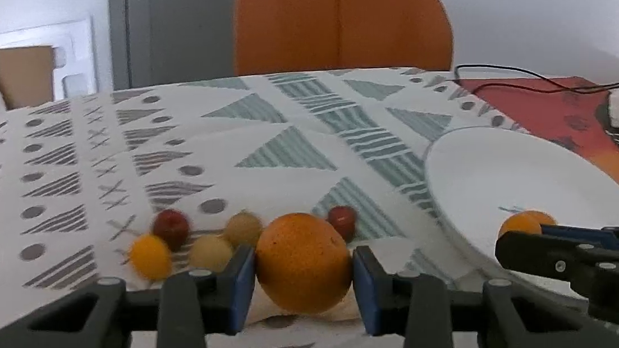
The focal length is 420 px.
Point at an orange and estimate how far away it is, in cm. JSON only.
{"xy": [302, 266], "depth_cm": 13.9}
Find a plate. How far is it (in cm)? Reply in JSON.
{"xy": [483, 173], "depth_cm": 33.1}
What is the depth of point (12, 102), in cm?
128.1
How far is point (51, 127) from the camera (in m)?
0.340
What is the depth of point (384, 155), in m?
0.360
